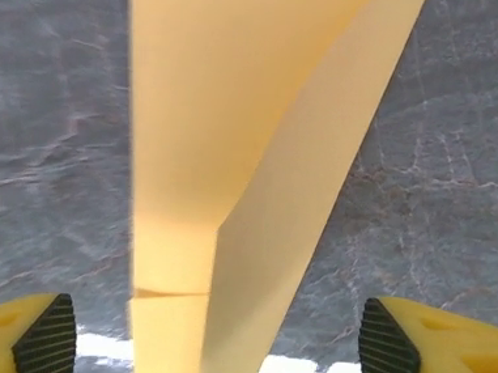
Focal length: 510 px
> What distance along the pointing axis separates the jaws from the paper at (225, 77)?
6.2 centimeters
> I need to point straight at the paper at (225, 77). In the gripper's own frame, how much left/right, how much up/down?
0.2 centimeters to the right / 2.3 centimeters up
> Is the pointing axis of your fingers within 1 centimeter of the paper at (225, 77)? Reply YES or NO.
NO
